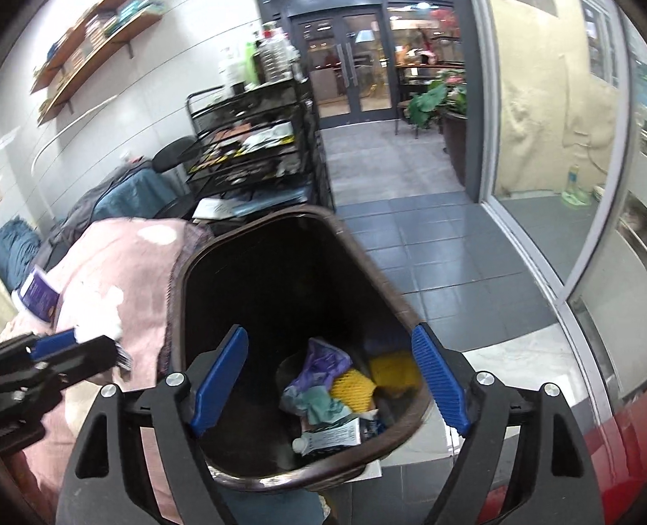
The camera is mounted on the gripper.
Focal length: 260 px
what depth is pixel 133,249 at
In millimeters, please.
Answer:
Estimated at 289 mm.
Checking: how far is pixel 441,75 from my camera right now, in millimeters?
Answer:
Pixel 441,75 sits about 1635 mm away.
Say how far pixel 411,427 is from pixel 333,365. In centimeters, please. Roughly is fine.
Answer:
Roughly 31 cm in a straight line.
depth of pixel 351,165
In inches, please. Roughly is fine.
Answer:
94 in from the camera.
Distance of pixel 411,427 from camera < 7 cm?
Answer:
nope
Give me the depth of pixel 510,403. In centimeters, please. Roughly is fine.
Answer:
Looks like 6 cm.
